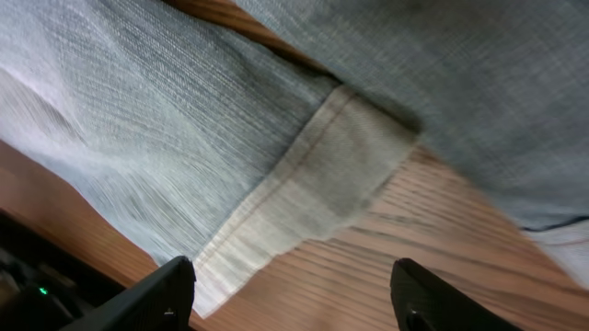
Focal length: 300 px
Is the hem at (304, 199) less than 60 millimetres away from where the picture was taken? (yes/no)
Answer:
No.
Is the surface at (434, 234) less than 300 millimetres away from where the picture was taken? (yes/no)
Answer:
Yes.
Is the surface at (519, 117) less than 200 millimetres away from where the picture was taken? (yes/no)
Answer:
Yes.
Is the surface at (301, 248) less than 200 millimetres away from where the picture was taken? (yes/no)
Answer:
Yes.
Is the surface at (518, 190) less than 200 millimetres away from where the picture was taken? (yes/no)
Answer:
Yes.
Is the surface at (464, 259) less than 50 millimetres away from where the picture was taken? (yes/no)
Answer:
No.
